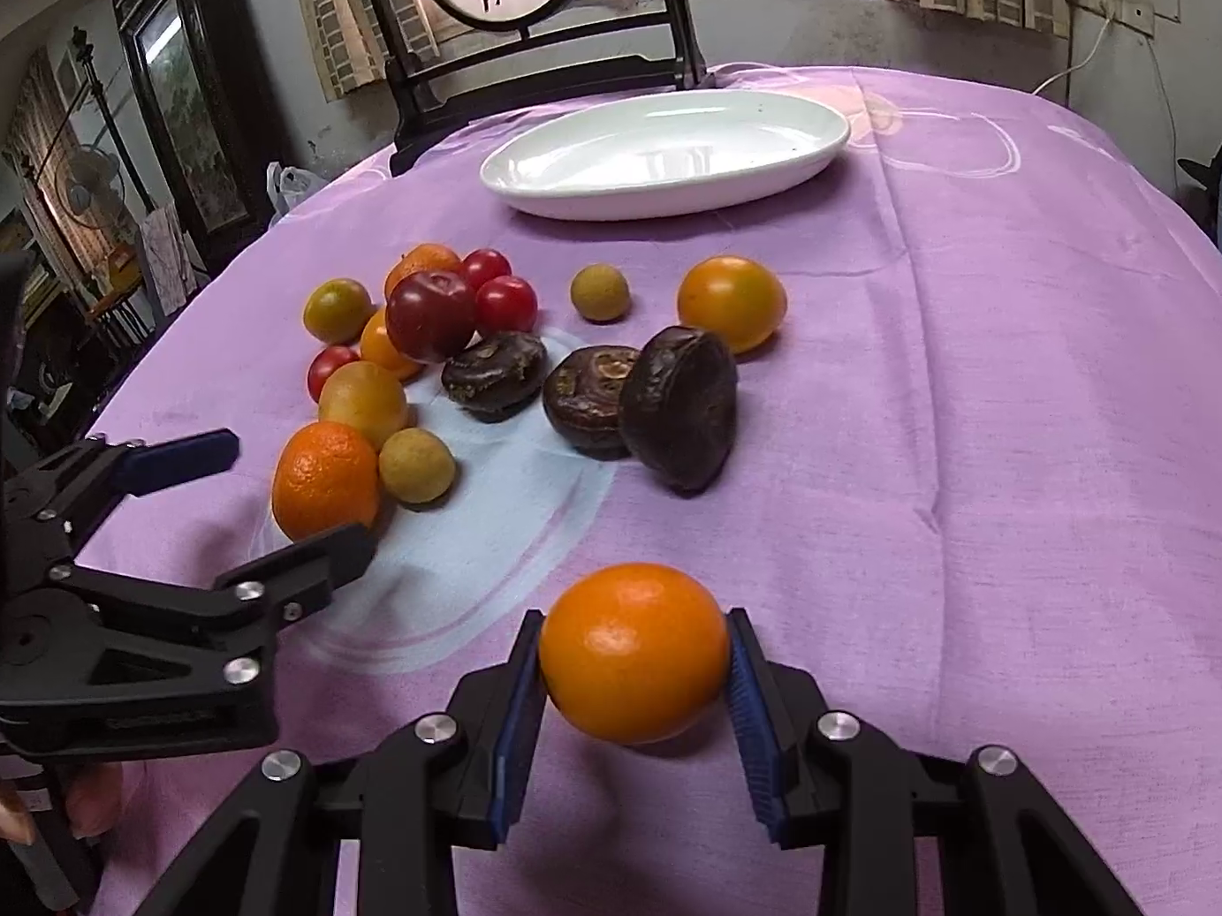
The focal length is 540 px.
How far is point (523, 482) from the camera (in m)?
0.180
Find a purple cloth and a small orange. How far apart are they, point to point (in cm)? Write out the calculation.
Purple cloth: at (1046, 483), depth ≈ 13.2 cm
Small orange: at (635, 653), depth ≈ 9.4 cm
Gap in the image plane ≈ 12.9 cm
Depth gap = 13.2 - 9.4 = 3.8 cm
Total distance = sqrt(gap in the image plane^2 + depth gap^2) = sqrt(12.9^2 + 3.8^2) = 13.4 cm
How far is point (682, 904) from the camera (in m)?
0.092
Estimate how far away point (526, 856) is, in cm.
10.5
